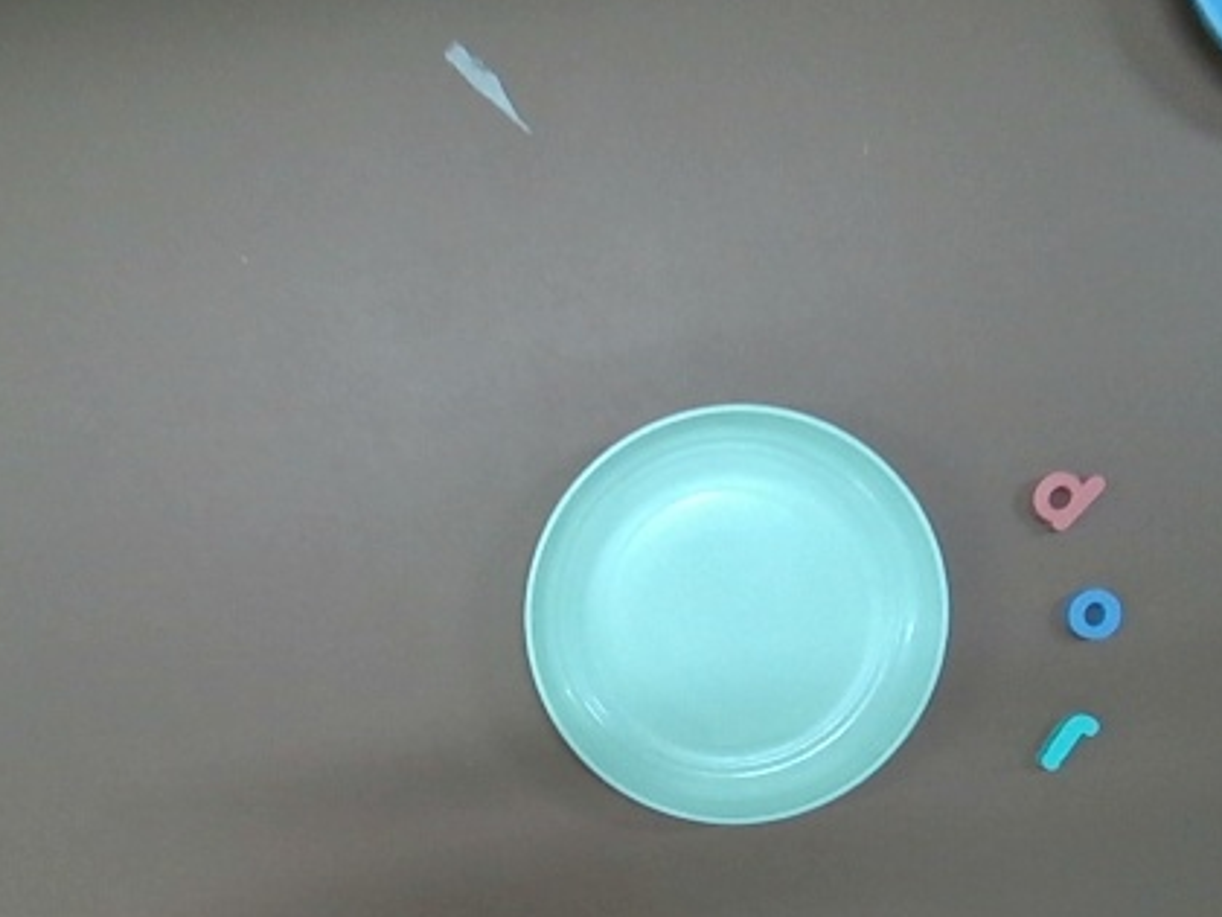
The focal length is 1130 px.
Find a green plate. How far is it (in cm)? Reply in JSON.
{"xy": [737, 580], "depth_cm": 54.4}
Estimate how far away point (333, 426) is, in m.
0.549
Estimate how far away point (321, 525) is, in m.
0.554
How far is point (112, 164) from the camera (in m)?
0.540
